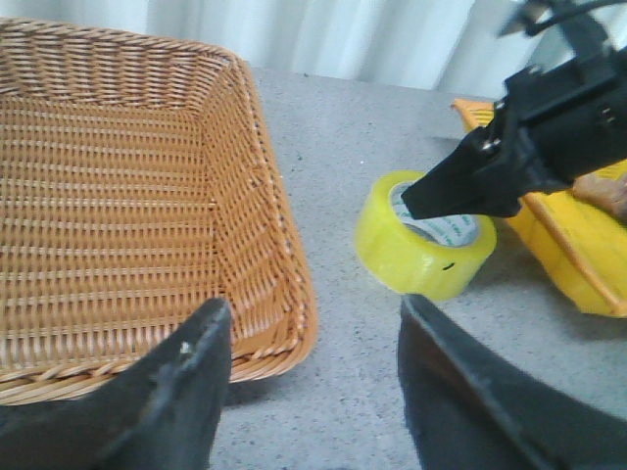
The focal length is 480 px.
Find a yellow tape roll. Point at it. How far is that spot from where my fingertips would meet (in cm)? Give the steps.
Where the fingertips would meet: at (312, 352), depth ≈ 11.6 cm
Yellow tape roll: at (432, 257), depth ≈ 35.6 cm
Forward = object depth - fingertip depth = 35.6 - 11.6 = 24.0 cm
Right of the fingertips ≈ 8.8 cm
Down from the fingertips ≈ -0.2 cm
Total distance = √(forward² + right² + down²) = √(24.0² + 8.8² + (-0.2)²) = 25.6 cm
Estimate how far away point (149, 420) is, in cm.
6.1
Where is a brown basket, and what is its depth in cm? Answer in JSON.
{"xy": [144, 205], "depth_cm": 35.6}
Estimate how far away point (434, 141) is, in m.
0.589
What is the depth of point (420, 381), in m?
0.097
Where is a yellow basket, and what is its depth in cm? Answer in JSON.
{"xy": [593, 276], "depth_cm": 36.4}
